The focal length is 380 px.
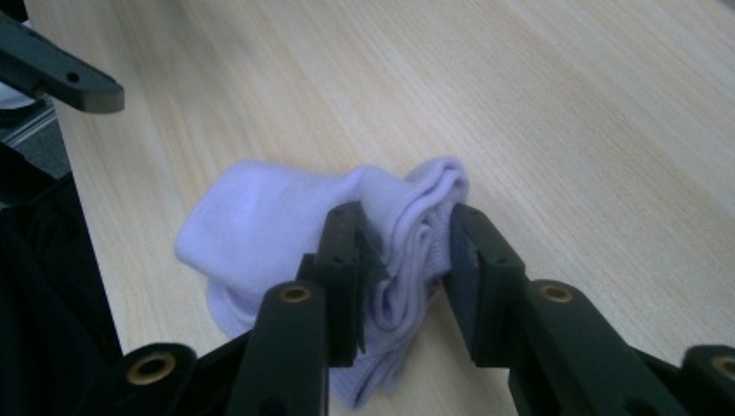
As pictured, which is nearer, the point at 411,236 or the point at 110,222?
the point at 411,236

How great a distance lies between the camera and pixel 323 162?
0.467 ft

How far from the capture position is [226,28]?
6.77 inches

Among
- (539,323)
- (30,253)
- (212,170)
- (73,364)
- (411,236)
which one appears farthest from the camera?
(30,253)

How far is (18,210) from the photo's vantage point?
29.5cm

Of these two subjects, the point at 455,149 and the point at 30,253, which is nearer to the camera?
the point at 455,149

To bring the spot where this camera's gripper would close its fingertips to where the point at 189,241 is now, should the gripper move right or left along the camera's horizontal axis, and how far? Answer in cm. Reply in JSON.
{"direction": "left", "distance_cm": 5.9}

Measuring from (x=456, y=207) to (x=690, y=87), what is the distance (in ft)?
0.314

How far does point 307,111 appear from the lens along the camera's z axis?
0.493 feet

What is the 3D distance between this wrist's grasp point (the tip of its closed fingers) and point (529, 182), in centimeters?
5.0

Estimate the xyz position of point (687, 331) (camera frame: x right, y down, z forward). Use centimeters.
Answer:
(9.0, 3.4, 10.4)

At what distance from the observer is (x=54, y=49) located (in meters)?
0.110

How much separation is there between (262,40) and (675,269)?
174 millimetres

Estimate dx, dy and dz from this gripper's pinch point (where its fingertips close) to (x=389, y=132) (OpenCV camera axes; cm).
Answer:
(0.0, -3.7, 2.8)

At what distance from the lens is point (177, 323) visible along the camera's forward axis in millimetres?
136

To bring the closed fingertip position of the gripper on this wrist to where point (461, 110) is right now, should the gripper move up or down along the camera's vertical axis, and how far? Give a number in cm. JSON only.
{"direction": "up", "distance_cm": 4.4}

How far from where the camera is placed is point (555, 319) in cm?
6.1

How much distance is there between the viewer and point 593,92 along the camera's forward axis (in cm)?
12.9

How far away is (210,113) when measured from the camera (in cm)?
16.0

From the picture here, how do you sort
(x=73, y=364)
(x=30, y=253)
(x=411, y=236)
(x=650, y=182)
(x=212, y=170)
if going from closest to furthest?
(x=411, y=236) < (x=650, y=182) < (x=212, y=170) < (x=73, y=364) < (x=30, y=253)

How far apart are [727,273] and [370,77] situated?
131mm

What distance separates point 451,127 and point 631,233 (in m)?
0.066

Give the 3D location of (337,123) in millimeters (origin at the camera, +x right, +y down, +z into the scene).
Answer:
(-11, -33, 146)

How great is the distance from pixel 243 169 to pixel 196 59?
3.43 inches

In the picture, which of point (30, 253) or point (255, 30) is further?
point (30, 253)

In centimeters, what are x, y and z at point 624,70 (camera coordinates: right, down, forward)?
(9.0, -4.8, 12.9)
